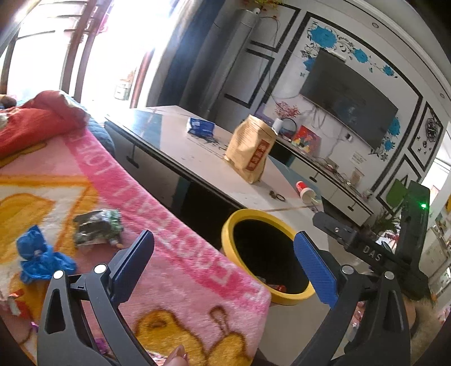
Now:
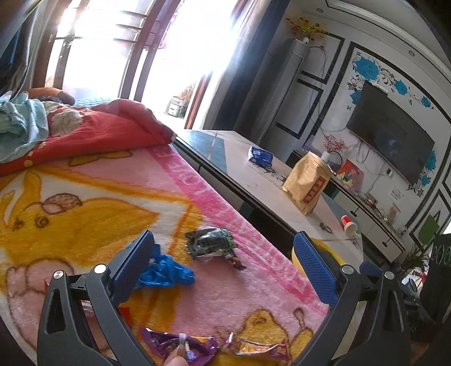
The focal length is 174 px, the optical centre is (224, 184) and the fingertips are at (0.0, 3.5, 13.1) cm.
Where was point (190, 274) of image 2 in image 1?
[67, 266]
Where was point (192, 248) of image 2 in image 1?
[76, 235]
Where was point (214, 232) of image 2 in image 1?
[98, 215]
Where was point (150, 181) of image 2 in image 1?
[55, 169]
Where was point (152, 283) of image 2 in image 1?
[36, 276]
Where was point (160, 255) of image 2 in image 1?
[44, 246]
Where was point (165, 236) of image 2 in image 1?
[57, 225]
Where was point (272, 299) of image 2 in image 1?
[176, 296]
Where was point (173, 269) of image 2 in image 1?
[53, 261]
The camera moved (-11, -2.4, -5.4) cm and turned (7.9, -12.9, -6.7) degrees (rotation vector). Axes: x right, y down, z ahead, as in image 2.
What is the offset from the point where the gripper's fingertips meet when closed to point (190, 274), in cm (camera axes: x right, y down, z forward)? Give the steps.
Same point in image 1: (67, 266)
Lens distortion: too large to triangulate
Depth by eye ≈ 19.4 cm
Right of the camera ≈ -4.3 cm
Down from the camera ≈ 11.3 cm
From the fingertips = (right, down, depth) - fingertips = (-4.3, 11.3, 19.4) - (0.0, 3.5, 13.1) = (-4.3, 7.8, 6.3) cm
Between the fingers? no
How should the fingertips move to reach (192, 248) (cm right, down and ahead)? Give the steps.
Same point in image 1: (76, 235)
Lens distortion: too large to triangulate
Depth by eye ≈ 23.4 cm
Right of the camera ≈ -4.6 cm
Down from the camera ≈ 9.1 cm
From the fingertips = (right, down, depth) - fingertips = (-4.6, 9.1, 23.4) - (0.0, 3.5, 13.1) = (-4.6, 5.6, 10.3) cm
Between the fingers? no
